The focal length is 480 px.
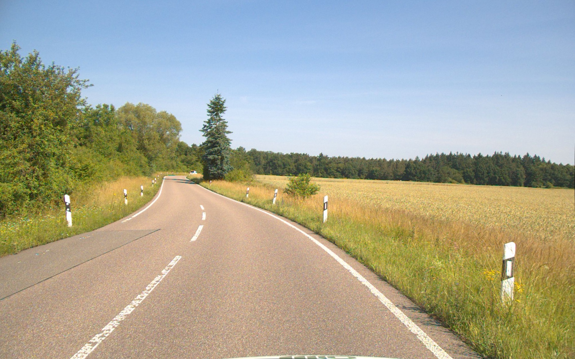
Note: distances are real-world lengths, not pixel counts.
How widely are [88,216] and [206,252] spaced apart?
804cm

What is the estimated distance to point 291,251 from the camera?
10.1 metres

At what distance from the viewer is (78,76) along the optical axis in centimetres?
1999

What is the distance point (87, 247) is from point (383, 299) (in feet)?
25.0

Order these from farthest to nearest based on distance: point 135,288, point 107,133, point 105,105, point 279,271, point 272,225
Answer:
point 105,105
point 107,133
point 272,225
point 279,271
point 135,288

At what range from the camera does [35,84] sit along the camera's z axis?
18.9 m

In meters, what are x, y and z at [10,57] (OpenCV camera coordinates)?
(-11.11, -4.47, 19.11)

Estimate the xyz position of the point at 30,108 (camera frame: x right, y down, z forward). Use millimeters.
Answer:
(-9927, -2477, 18321)

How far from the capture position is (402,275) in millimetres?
7114

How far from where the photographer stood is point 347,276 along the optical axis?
301 inches

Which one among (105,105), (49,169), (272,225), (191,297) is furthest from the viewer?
(105,105)

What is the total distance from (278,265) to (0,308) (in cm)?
430

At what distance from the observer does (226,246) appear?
10.8 metres

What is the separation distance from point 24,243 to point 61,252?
1215 millimetres

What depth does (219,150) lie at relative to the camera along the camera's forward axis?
77514mm

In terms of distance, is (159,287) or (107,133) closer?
(159,287)

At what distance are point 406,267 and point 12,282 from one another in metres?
6.25

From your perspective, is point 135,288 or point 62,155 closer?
point 135,288

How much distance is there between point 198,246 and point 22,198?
9.40m

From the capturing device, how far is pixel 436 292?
5740 millimetres

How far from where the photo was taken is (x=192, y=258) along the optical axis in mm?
9436

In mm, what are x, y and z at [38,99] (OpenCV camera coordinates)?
(-9797, -2840, 18690)
